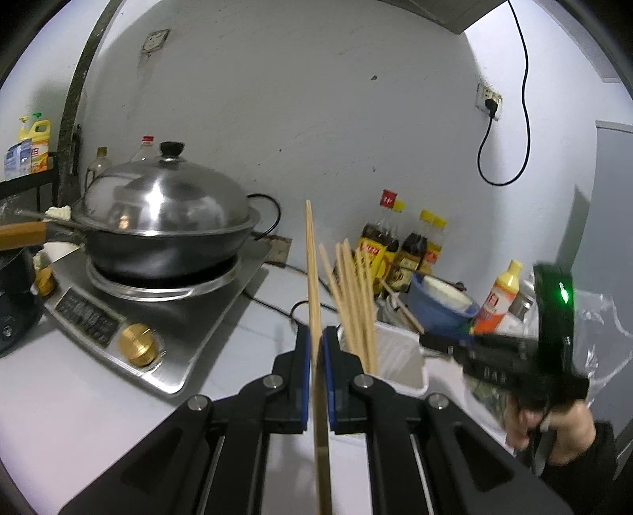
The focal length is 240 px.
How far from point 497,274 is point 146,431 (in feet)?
3.019

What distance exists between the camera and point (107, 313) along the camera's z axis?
0.693 feet

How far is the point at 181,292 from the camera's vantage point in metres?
0.281

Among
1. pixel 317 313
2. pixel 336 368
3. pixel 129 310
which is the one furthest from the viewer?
pixel 129 310

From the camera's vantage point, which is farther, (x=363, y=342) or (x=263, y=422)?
(x=363, y=342)

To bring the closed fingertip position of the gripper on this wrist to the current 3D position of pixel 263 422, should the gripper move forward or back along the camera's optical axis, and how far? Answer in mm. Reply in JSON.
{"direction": "back", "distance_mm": 67}

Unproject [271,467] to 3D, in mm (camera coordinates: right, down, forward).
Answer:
(-44, 206, 190)

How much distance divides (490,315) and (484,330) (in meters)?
0.031

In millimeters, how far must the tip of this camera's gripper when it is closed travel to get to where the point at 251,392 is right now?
60

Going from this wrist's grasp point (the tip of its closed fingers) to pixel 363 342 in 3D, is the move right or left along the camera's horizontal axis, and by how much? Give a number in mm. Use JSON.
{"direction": "right", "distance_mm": 57}

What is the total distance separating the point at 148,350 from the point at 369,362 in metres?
0.235

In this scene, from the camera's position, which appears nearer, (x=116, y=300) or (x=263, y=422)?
(x=263, y=422)

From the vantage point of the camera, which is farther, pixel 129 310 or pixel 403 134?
pixel 403 134

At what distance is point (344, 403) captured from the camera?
0.072 m

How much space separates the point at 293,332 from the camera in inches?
16.30

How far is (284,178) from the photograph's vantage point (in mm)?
564

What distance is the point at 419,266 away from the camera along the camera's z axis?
1.820ft

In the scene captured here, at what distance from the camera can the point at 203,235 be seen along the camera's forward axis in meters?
0.253

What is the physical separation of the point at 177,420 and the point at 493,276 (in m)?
0.848

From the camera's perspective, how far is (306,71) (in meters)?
0.449

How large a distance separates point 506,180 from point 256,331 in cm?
77.0

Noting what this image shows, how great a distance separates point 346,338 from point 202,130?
60.4 cm

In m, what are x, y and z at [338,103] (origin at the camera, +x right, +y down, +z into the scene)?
(0.060, -0.400, 0.482)

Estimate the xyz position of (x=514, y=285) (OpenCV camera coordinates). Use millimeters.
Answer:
(370, 27, 333)

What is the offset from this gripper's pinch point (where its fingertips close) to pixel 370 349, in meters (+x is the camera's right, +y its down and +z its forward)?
(0.065, 0.056, 0.131)

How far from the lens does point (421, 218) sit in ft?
1.721

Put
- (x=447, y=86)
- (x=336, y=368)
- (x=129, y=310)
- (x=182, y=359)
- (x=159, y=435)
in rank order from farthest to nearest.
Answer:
(x=447, y=86) > (x=129, y=310) > (x=182, y=359) > (x=336, y=368) > (x=159, y=435)
